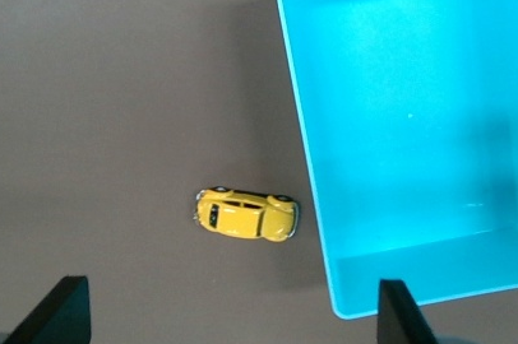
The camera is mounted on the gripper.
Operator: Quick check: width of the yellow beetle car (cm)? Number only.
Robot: 5
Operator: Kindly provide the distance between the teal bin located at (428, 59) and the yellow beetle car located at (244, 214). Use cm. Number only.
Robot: 25
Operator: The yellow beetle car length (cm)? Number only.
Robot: 11
